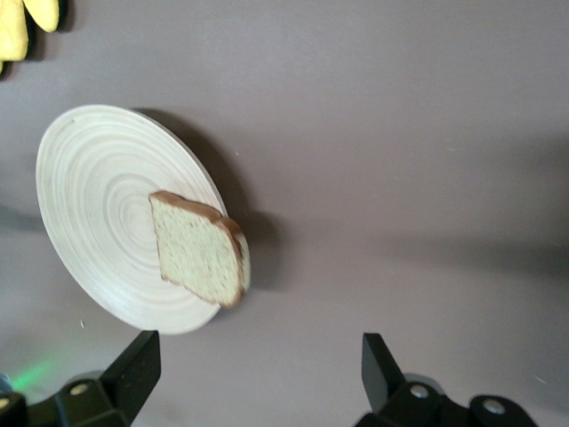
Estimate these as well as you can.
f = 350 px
**Question:** Would you need to slide right to line up with the plate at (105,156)? Reply YES or NO.
**Answer:** NO

**Question:** The plate — how far ahead of the fingertips along the approach axis?
**Answer:** ~271 mm

**Question:** Give the up/down error between the gripper's forward axis and the bread at (202,245), measured in the wrist camera view.
**Answer:** 3 mm up

**Question:** Tell me the up/down offset of the plate relative to the end effector's line of sight in the wrist image.
**Answer:** 101 mm up

**Question:** The bread at (202,245), left of the hand or right of it?
**Answer:** Left

